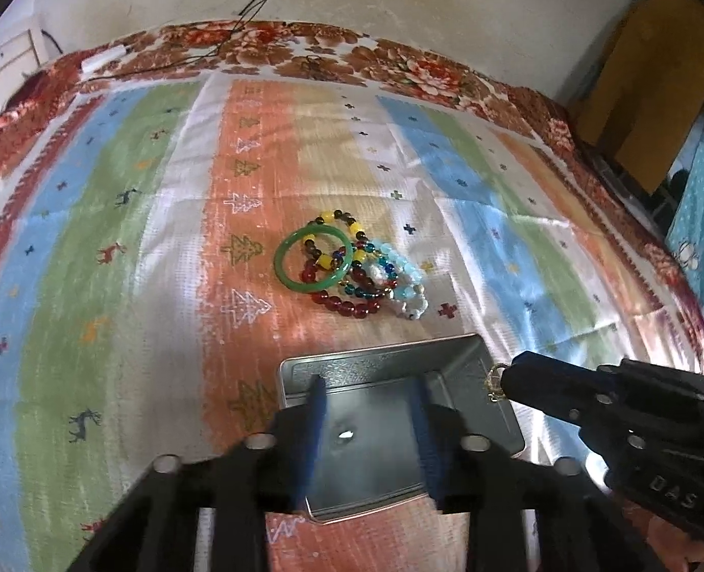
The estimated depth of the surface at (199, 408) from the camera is 0.19 metres.
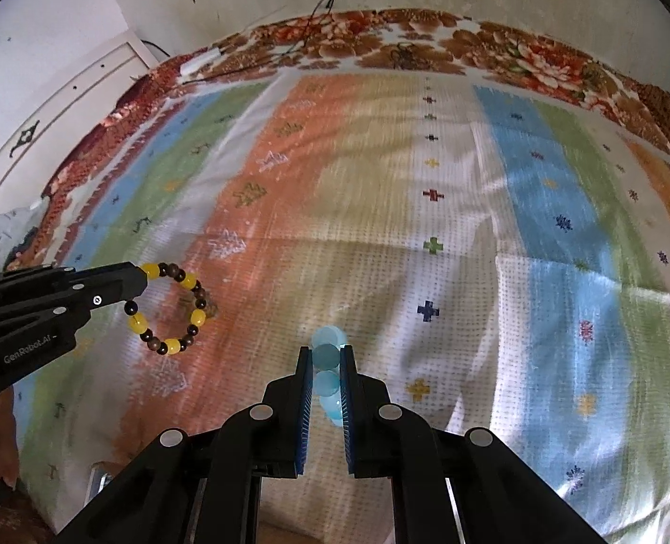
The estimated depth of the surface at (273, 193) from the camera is 0.30 metres.
